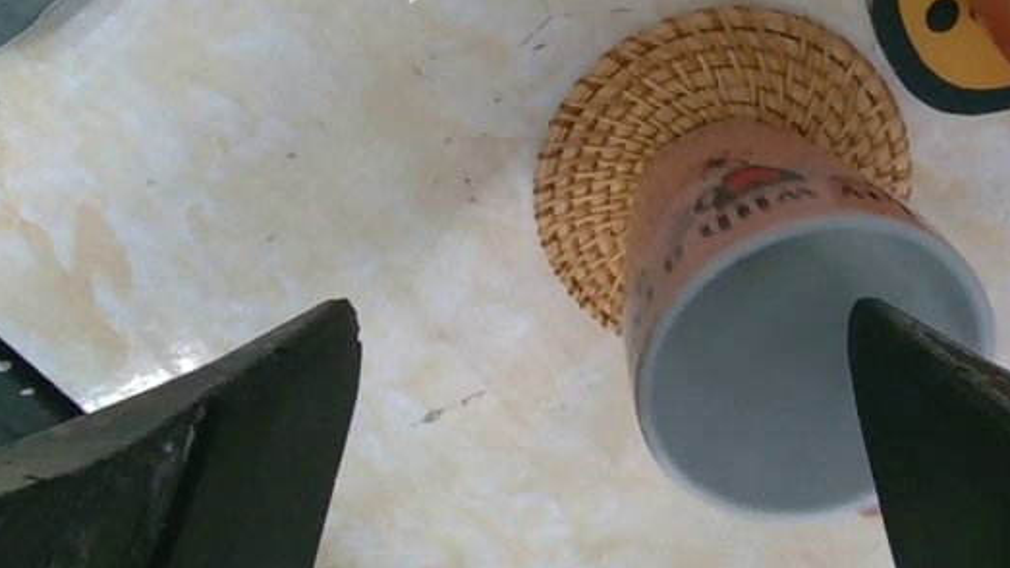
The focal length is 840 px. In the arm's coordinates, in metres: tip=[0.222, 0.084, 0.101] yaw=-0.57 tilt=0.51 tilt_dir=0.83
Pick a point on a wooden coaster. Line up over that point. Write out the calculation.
Wooden coaster: at (736, 62)
Going straight down, the gripper lands at: (578, 163)
Gap right in the picture ≈ 0.042 m
Gap up in the picture ≈ 0.028 m
Picture right, in the arm's axes = (cos(yaw), sin(yaw)) = (cos(-0.57), sin(-0.57)) = (0.842, -0.540)
Picture up, in the arm's axes = (-sin(yaw), cos(yaw)) = (0.540, 0.842)
Move = gap right × picture right + gap up × picture up = 0.042 × (0.842, -0.540) + 0.028 × (0.540, 0.842) = (0.050, 0.001) m
New position = tip + move = (0.222, 0.084) + (0.050, 0.001) = (0.272, 0.085) m
Distance to move = √(0.050² + 0.001²) = 0.050 m
Lined up to begin with (within 0.02 m)? 0.050 ≥ 0.02, so no
